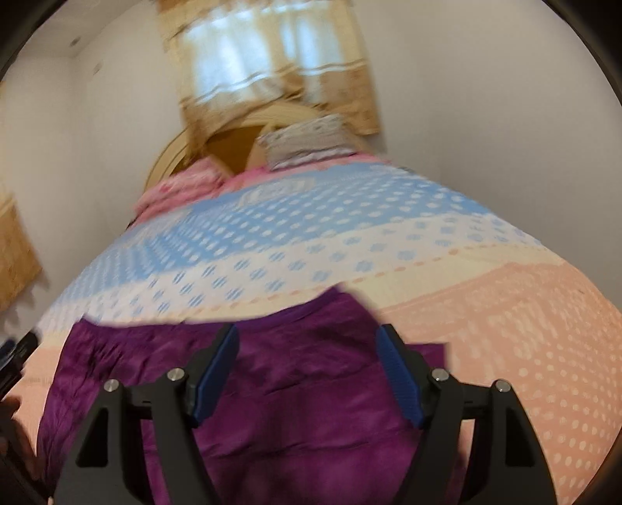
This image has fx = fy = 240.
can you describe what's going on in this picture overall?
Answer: a gripper with two dark fingers and blue pads is held over a purple quilted garment lying on a bed. the bed has a blue, white and peach patterned cover, with pillows and a curved wooden headboard at the far end. behind it are plain pale walls and a window with patterned curtains.
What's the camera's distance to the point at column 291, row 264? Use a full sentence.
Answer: The range from the camera to the point at column 291, row 264 is 1.4 ft.
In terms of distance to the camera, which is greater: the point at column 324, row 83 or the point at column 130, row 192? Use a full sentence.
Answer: Out of the point at column 324, row 83 and the point at column 130, row 192, the one further from the camera is the point at column 130, row 192.
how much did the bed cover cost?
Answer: there's no way to tell its price from the photo.
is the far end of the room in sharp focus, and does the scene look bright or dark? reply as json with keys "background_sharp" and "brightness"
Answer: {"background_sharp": false, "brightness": "bright"}
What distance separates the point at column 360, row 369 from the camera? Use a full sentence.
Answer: The point at column 360, row 369 appears at a camera distance of 0.6 ft.
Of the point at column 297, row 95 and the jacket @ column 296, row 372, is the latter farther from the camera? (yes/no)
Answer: no
